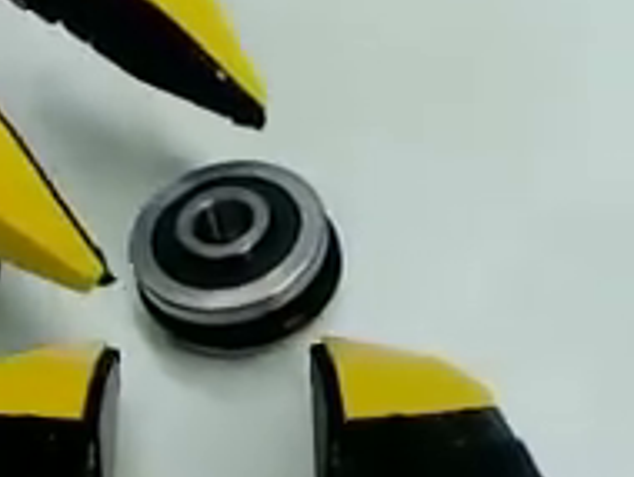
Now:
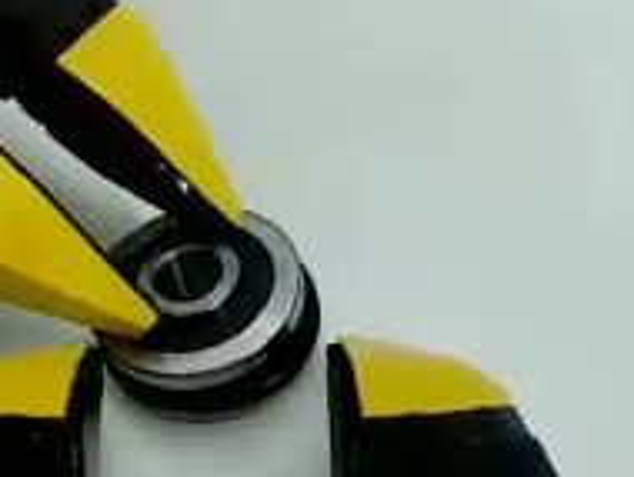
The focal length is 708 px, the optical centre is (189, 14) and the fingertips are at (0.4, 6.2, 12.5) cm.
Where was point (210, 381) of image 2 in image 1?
[237, 317]
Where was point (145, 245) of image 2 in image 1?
[183, 192]
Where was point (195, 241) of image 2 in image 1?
[229, 188]
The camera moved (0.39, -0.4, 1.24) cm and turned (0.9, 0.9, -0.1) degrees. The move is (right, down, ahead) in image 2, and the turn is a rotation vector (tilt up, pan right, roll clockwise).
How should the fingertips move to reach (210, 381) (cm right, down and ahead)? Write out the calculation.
In image 1: (237, 317)
Lens distortion: too large to triangulate
Depth by eye ≈ 11.2 cm
Right of the camera ≈ 0.4 cm
Down from the camera ≈ 6.4 cm
From the fingertips = (right, down, depth) − fingertips = (0.4, 6.4, 11.2) − (0.4, 6.2, 12.5) = (0.0, 0.2, -1.3) cm
Between the fingers? yes
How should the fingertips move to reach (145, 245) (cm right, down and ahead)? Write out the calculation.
In image 1: (183, 192)
Lens distortion: too large to triangulate
Depth by eye ≈ 13.6 cm
Right of the camera ≈ -0.9 cm
Down from the camera ≈ 4.6 cm
From the fingertips = (right, down, depth) − fingertips = (-0.9, 4.6, 13.6) − (0.4, 6.2, 12.5) = (-1.3, -1.6, 1.1) cm
Between the fingers? maybe
